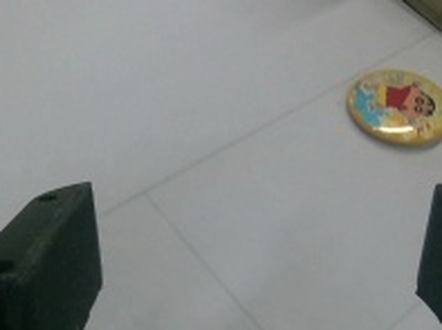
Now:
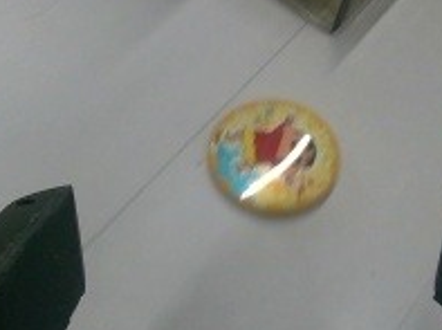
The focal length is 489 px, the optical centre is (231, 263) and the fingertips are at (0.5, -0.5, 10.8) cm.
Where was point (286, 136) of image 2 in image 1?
[412, 93]
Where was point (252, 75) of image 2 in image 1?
[388, 55]
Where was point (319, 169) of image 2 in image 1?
[436, 119]
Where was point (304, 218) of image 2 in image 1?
[418, 154]
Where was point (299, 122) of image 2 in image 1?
[423, 86]
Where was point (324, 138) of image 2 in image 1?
out of view
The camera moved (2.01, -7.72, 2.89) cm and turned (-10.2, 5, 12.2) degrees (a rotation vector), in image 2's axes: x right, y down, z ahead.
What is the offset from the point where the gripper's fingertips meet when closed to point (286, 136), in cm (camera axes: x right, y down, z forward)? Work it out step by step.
Same point in image 1: (412, 93)
Lens distortion: small
Without the rotation = (412, 93) rotated by (10.2, -5, -12.2) degrees = (327, -39)
Shift in y = -39 − 136 = -175 px
Pixels from centre = -39 − 263 = -302 px
Depth = (focal length × move down − pixels from centre × move ahead) ÷ shift = (489 × (-7.72) − (-302) × 2.89) ÷ (-175) = (-3775.08 − (-872.78)) ÷ (-175) = -2902.3 ÷ (-175) = 16.6 cm
Right of the camera = (x − centre x) × depth ÷ focal length = (286 − 231) × 16.6 ÷ 489 = 1.9 cm
Down from the camera = (y − centre y) × depth ÷ focal length = (136 − 263) × 16.6 ÷ 489 = -4.3 cm
Offset = (right, down, depth) − fingertips = (1.9, -4.3, 16.6) − (0.5, -0.5, 10.8) = (1.4, -3.8, 5.8) cm
Between the fingers? no
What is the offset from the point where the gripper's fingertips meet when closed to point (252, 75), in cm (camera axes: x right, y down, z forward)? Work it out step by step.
Same point in image 1: (388, 55)
Lens distortion: small
Without the rotation = (388, 55) rotated by (10.2, -5, -12.2) degrees = (295, -79)
Shift in y = -79 − 75 = -154 px
Pixels from centre = -79 − 263 = -342 px
Depth = (focal length × move down − pixels from centre × move ahead) ÷ shift = (489 × (-7.72) − (-342) × 2.89) ÷ (-154) = (-3775.08 − (-988.38)) ÷ (-154) = -2786.7 ÷ (-154) = 18.1 cm
Right of the camera = (x − centre x) × depth ÷ focal length = (252 − 231) × 18.1 ÷ 489 = 0.8 cm
Down from the camera = (y − centre y) × depth ÷ focal length = (75 − 263) × 18.1 ÷ 489 = -7.0 cm
Offset = (right, down, depth) − fingertips = (0.8, -7.0, 18.1) − (0.5, -0.5, 10.8) = (0.3, -6.5, 7.3) cm
Between the fingers? no
